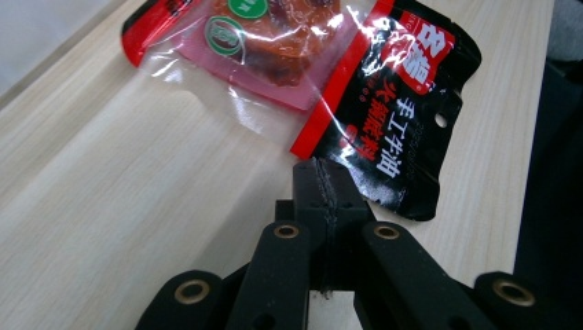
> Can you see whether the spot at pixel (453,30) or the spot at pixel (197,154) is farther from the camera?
spot at pixel (453,30)
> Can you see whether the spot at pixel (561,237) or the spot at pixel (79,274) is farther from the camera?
spot at pixel (561,237)
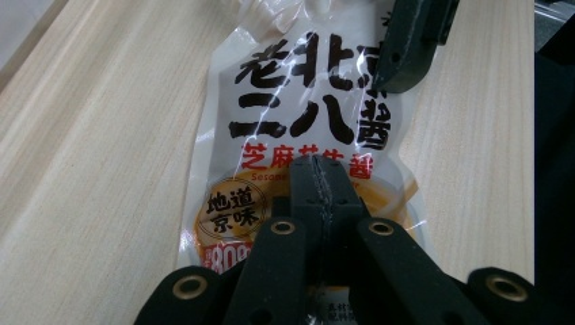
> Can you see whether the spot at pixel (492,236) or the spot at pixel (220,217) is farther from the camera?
spot at pixel (492,236)
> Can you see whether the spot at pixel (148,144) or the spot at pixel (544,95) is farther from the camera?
spot at pixel (544,95)
